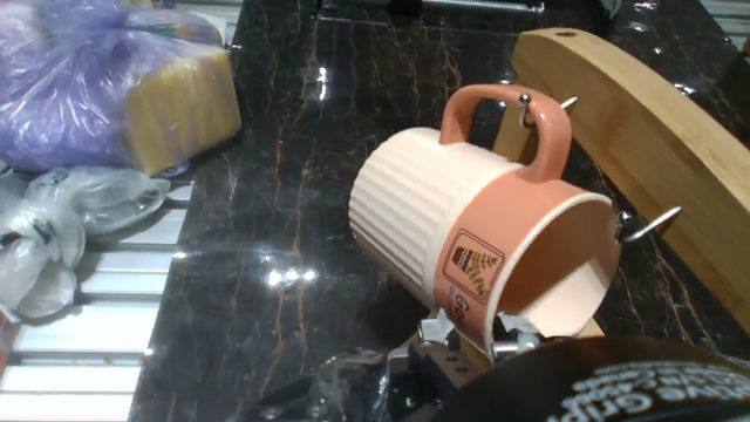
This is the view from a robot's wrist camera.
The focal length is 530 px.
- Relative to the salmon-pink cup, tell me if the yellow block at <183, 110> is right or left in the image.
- left
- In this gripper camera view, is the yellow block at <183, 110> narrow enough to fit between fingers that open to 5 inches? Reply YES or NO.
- YES
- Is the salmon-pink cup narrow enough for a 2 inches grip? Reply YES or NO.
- NO
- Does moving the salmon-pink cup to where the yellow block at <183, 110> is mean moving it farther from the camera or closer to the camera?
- farther
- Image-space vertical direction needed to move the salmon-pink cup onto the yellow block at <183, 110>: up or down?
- up
